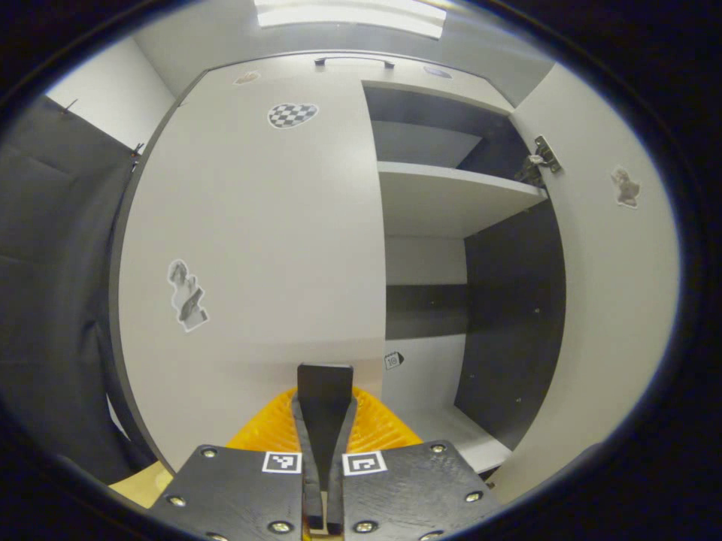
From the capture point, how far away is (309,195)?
0.608 ft

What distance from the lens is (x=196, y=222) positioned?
0.168 meters

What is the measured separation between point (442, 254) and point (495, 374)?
0.933 feet

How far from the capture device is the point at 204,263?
167 millimetres

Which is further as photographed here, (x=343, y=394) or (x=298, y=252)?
(x=298, y=252)

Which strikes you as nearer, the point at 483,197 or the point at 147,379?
the point at 147,379

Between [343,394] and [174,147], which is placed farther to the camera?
[174,147]

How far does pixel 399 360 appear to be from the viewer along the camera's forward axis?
1.438 feet

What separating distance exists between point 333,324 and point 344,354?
0.028 metres

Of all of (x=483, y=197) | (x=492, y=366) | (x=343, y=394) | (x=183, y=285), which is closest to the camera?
(x=343, y=394)

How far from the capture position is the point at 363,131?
201 millimetres

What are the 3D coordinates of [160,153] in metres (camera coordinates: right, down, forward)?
(-0.218, -0.156, 0.169)

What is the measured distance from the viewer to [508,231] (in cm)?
33.3

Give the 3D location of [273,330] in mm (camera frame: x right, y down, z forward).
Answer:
(-66, 53, 170)

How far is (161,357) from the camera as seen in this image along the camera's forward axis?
0.150 meters

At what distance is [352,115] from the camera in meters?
0.202

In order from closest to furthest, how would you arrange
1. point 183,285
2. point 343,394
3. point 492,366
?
point 343,394, point 183,285, point 492,366

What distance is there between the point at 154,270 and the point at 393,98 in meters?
0.382

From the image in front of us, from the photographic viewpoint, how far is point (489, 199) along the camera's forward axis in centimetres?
26.9

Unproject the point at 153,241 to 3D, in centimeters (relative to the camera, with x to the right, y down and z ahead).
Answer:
(-18.9, -3.2, 16.0)

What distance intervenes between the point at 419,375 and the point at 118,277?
528 mm

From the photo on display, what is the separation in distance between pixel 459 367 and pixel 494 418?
6.72 inches

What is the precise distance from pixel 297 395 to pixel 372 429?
0.175ft
